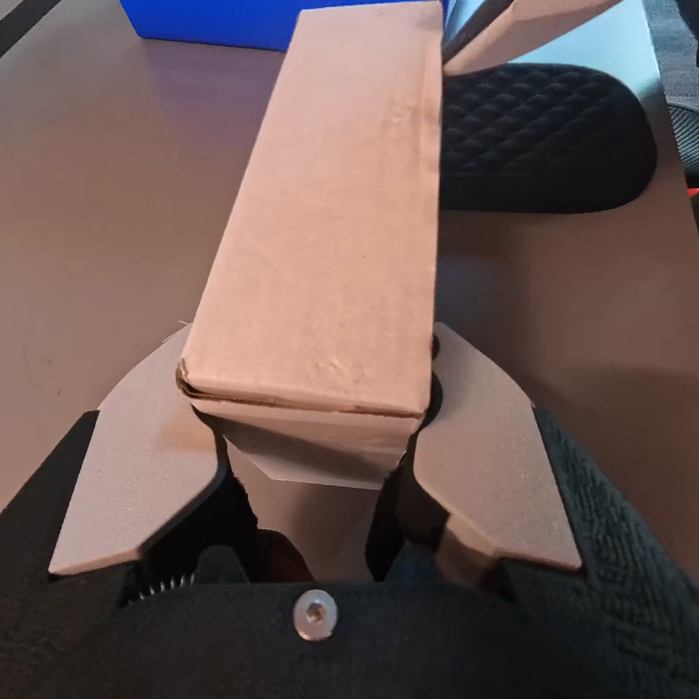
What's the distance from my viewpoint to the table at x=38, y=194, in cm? 25.2 cm
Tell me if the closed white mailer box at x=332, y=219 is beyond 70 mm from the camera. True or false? true
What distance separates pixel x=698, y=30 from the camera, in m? 0.242 m
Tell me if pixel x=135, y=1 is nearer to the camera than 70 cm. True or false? true
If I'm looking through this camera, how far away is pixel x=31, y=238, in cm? 23.3 cm
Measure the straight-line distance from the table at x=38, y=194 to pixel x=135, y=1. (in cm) 20.6 cm
